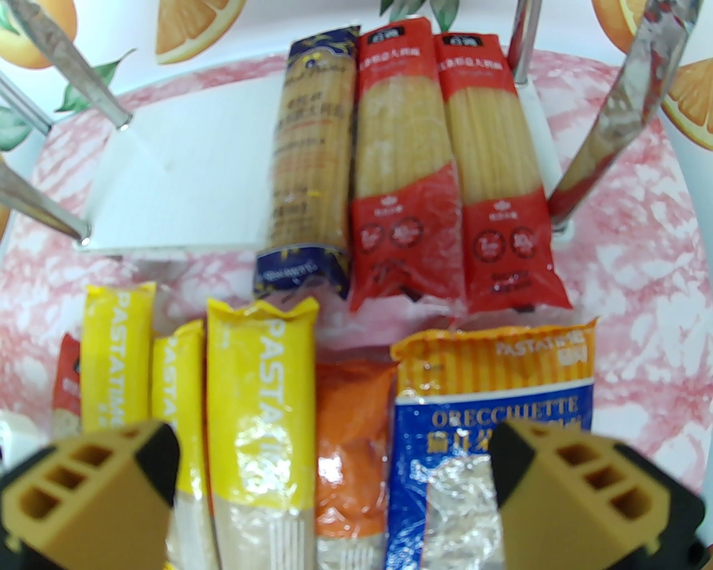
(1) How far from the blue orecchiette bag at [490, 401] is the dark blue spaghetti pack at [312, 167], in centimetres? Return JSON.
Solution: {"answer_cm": 21.3}
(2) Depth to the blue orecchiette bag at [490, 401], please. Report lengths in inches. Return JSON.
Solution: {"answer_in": 9.5}
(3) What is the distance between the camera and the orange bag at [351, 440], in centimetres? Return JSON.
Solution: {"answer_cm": 24.7}
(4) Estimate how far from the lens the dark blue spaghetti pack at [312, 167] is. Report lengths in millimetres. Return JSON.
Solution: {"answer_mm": 259}
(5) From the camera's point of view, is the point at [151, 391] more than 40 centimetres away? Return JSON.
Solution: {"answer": false}
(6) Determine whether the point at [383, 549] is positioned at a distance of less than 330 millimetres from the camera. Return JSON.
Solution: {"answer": true}
